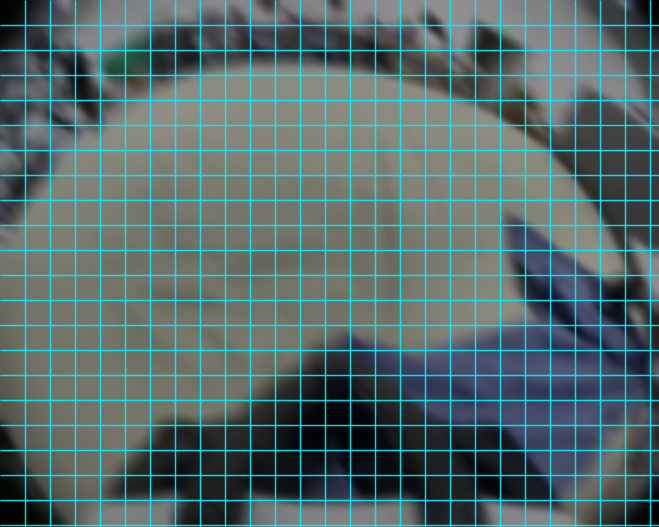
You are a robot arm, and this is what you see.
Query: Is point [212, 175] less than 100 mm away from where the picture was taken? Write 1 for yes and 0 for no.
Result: 0
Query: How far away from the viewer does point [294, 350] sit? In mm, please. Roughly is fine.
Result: ~128 mm
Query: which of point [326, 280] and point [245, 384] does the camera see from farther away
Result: point [326, 280]
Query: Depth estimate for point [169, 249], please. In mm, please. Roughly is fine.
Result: ~154 mm
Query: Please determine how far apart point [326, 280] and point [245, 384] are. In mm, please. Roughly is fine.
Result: ~88 mm
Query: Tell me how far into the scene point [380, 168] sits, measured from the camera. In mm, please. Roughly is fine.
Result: ~239 mm
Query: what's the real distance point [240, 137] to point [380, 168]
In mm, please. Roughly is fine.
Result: ~192 mm
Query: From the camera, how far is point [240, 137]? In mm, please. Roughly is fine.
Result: ~254 mm
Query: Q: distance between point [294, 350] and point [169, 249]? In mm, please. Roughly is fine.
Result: ~133 mm
